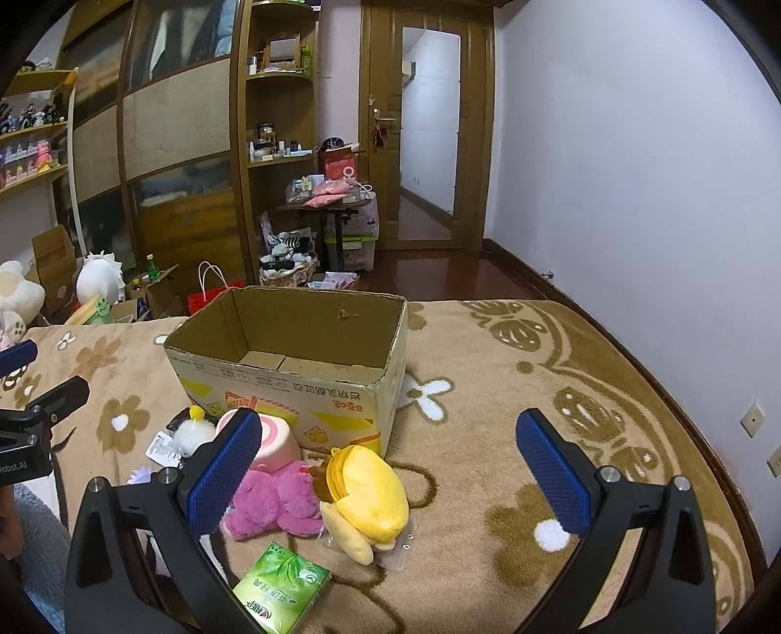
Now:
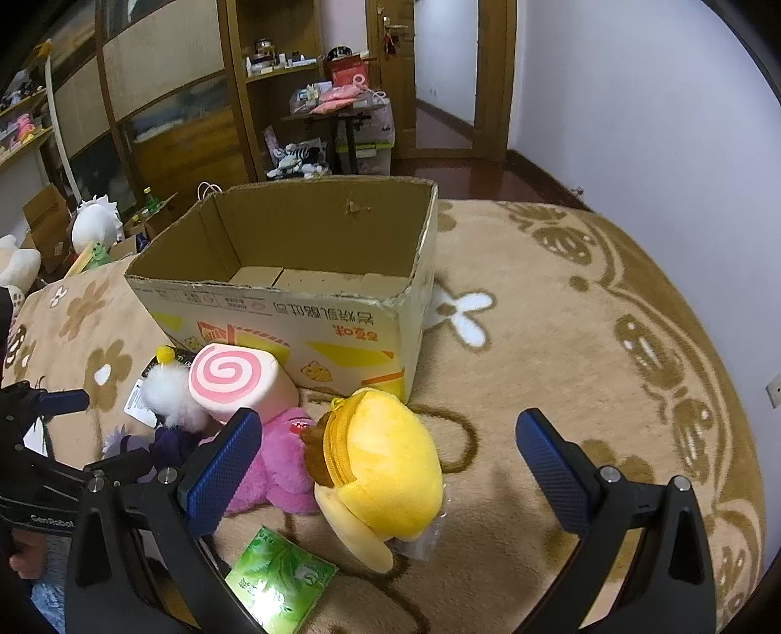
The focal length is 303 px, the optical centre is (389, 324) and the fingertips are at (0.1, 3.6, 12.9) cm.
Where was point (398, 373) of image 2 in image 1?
[375, 435]
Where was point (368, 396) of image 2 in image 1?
[356, 448]
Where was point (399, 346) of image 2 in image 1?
[376, 416]
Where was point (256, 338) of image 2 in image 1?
[273, 407]
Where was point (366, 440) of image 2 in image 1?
[354, 474]
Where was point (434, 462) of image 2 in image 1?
[402, 494]
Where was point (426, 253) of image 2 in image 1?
[397, 353]
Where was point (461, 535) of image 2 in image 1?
[426, 553]
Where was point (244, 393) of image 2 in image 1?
[263, 446]
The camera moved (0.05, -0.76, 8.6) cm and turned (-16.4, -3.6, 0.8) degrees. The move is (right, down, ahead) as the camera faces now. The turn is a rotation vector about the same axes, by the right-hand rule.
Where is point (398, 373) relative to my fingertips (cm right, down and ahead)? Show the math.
Same point in image 1: (375, 435)
Lens distortion: too large to triangulate
Estimated depth: about 18.4 cm
Right of the camera = (x - centre x) * depth / focal length = (398 - 389) * 18.4 / 303 = 0.5 cm
Down from the camera = (y - centre y) * depth / focal length = (373 - 324) * 18.4 / 303 = 3.0 cm
Offset = (right, down, depth) - fingertips = (0.5, 3.0, 18.4) - (0.1, 3.6, 12.9) = (0.4, -0.6, 5.5) cm
Between the fingers? no
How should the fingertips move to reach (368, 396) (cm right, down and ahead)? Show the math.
Same point in image 1: (356, 448)
Lens distortion: too large to triangulate
Estimated depth: about 16.3 cm
Right of the camera = (x - centre x) * depth / focal length = (368 - 389) * 16.3 / 303 = -1.1 cm
Down from the camera = (y - centre y) * depth / focal length = (396 - 324) * 16.3 / 303 = 3.9 cm
Offset = (right, down, depth) - fingertips = (-1.1, 3.9, 16.3) - (0.1, 3.6, 12.9) = (-1.2, 0.3, 3.4) cm
Between the fingers? no
